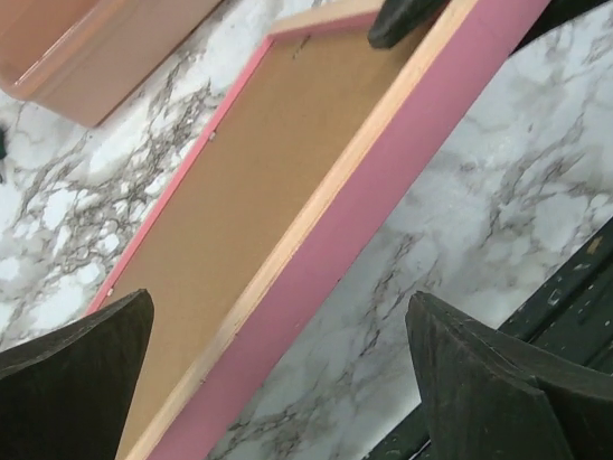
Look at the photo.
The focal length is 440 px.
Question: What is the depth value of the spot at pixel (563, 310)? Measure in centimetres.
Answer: 38.1 centimetres.

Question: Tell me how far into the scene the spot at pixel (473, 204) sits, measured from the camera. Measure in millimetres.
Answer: 421 millimetres.

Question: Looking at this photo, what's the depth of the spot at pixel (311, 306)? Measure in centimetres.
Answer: 14.4 centimetres.

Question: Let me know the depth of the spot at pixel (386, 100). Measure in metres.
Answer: 0.135 metres.

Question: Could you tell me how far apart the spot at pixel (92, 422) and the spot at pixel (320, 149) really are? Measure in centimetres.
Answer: 12.7 centimetres.

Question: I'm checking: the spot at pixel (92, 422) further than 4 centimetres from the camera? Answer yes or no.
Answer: Yes.

